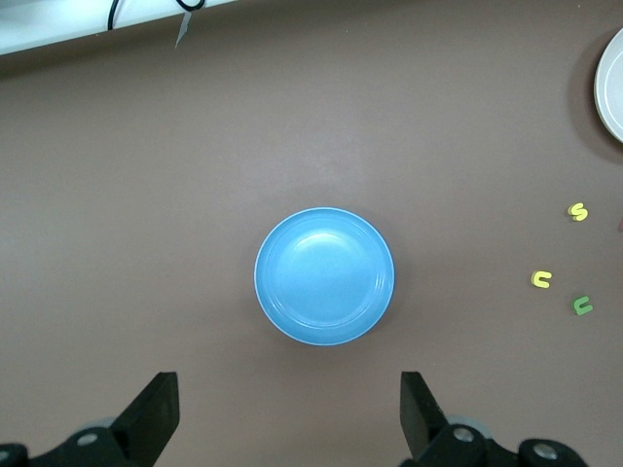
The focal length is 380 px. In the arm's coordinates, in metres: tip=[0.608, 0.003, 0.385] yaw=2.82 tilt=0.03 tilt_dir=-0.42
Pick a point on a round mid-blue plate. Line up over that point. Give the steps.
Round mid-blue plate: at (323, 263)
Spot straight below the gripper: (315, 257)
Offset right in the picture ≈ 0.011 m
Offset up in the picture ≈ -0.008 m
Picture right, in the arm's axes = (cos(yaw), sin(yaw)) = (cos(2.82), sin(2.82)) = (-0.949, 0.316)
Picture up, in the arm's axes = (-sin(yaw), cos(yaw)) = (-0.316, -0.949)
Move = offset right × picture right + offset up × picture up = 0.011 × (-0.949, 0.316) + (-0.008) × (-0.316, -0.949) = (-0.008, 0.011) m
Goal = tip + move = (0.608, 0.003) + (-0.008, 0.011) = (0.600, 0.014) m
Length of the move = √((-0.008)² + 0.011²) = 0.014 m
Lined up before the move (within 0.02 m)? 0.014 < 0.02, so yes
